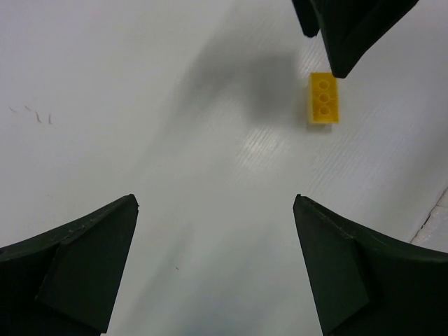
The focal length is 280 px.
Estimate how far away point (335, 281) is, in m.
0.095
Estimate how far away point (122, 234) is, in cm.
13.1
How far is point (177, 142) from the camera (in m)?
0.350
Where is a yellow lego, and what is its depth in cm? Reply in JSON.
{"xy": [323, 85], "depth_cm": 32.4}
